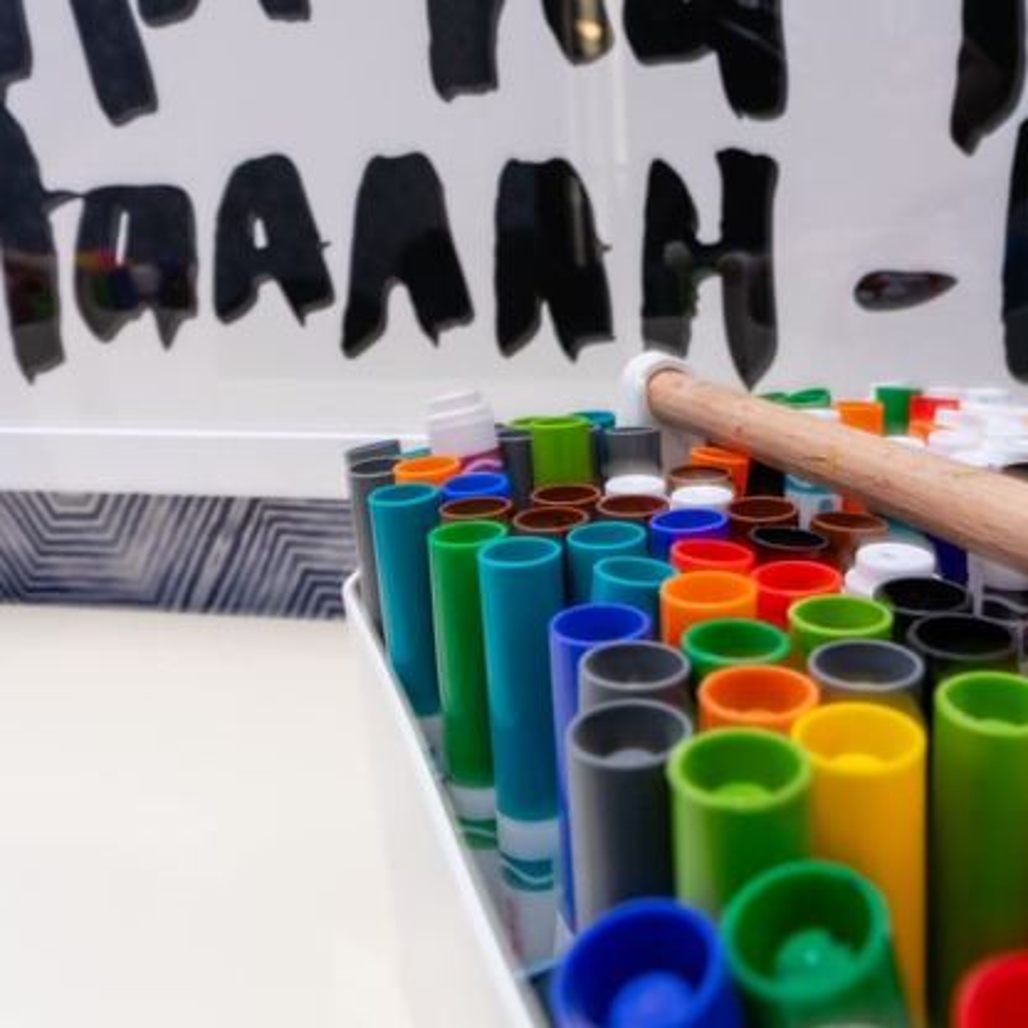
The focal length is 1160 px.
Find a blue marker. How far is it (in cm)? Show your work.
Position in the image: (522, 730)
Edges: (517, 537), (532, 957)
Apparent size = √((532 − 517)² + (957 − 537)²) = 420 px
Real size ≈ 7.1 cm
Depth = focal length × real size / apparent size = 1160 × 7.1 / 420 = 19.6 cm
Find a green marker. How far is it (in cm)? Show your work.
Position in the image: (468, 685)
Edges: (453, 522), (492, 893)
Apparent size = √((492 − 453)² + (893 − 522)²) = 373 px
Real size ≈ 6.8 cm
Depth = focal length × real size / apparent size = 1160 × 6.8 / 373 = 21.1 cm
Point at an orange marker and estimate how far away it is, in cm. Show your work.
Position in the image: (754, 698)
Edges: (698, 703), (816, 693)
Apparent size = √((816 − 698)² + (703 − 693)²) = 118 px
Real size ≈ 1.5 cm
Depth = focal length × real size / apparent size = 1160 × 1.5 / 118 = 14.7 cm
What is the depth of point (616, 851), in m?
0.14
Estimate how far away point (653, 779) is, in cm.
13.8
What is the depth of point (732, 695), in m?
0.15
